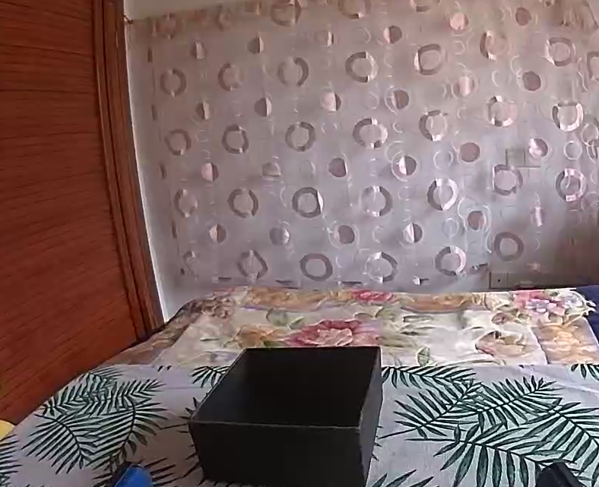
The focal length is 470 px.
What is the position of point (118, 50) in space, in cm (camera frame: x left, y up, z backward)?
(93.5, 103.2, -215.7)

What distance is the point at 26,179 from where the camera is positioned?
1.05 metres

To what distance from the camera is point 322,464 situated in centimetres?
29.2

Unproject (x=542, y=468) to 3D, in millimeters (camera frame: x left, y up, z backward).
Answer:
(-177, -158, -278)

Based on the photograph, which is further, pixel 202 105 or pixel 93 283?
pixel 202 105

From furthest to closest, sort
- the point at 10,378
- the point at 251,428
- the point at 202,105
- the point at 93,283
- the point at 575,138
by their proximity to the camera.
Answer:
the point at 202,105
the point at 575,138
the point at 93,283
the point at 10,378
the point at 251,428

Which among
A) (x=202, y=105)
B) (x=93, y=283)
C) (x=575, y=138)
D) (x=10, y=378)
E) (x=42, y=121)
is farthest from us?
(x=202, y=105)

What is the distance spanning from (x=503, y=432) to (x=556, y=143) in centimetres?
195.6

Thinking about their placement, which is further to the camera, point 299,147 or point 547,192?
point 299,147

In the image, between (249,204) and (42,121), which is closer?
(42,121)

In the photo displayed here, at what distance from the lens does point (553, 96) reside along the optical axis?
6.083ft

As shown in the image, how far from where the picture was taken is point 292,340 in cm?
128.4

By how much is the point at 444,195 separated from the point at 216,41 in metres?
1.36

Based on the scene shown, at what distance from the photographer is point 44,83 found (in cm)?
111.1

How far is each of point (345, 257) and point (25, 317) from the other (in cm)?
155.4

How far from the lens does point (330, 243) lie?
89.62 inches

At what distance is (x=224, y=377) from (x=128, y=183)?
1273 mm

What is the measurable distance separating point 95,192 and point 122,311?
1.282 ft

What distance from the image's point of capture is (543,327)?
1.15 metres

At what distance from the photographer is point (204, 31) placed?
7.241 ft

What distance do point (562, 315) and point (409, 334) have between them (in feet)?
1.55

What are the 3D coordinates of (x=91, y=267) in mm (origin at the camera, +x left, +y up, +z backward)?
(618, -47, -1299)

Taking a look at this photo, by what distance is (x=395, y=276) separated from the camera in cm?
223.2
